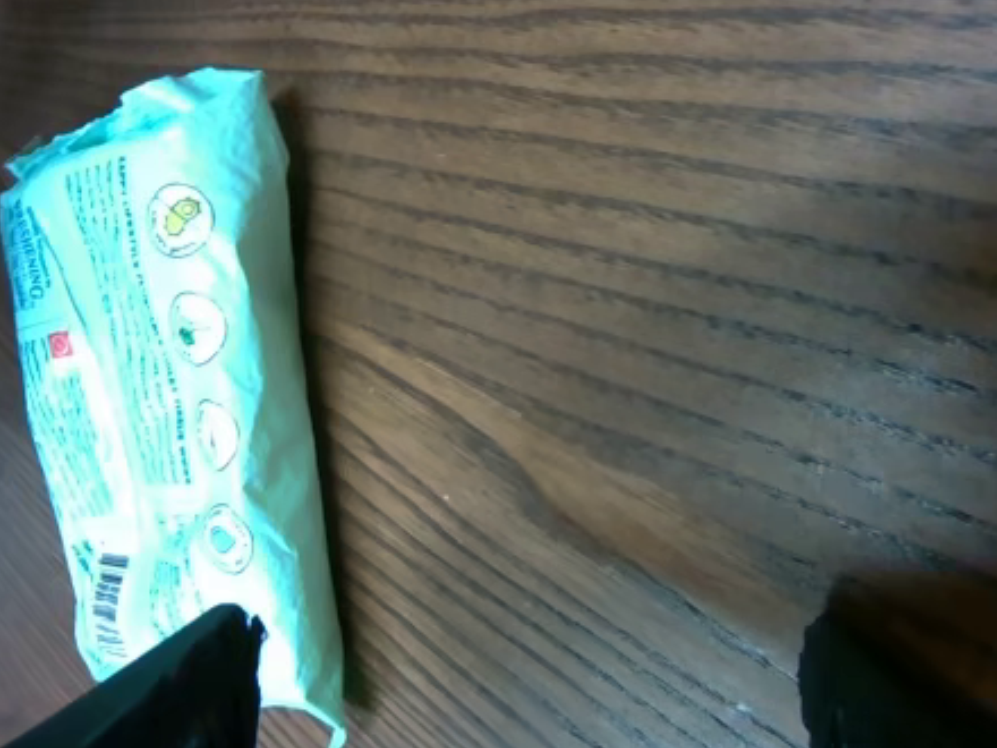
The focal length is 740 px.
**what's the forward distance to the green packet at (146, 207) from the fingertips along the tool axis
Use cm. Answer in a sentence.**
The fingertips would draw even with the green packet at (146, 207) after a forward move of 6.0 cm.

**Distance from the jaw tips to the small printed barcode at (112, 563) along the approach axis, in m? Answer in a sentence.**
Projected onto the approach axis, the distance from the fingertips to the small printed barcode at (112, 563) comes to 0.046 m.

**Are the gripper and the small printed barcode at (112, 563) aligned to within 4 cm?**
no

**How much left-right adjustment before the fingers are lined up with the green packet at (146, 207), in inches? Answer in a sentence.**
Compared with the fingertips, the green packet at (146, 207) sits off to the side by 2.9 in left.

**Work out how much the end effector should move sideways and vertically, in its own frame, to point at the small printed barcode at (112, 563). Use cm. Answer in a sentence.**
To line the gripper up with the small printed barcode at (112, 563) in its own frame, it should move 8.9 cm left and 2.4 cm down.

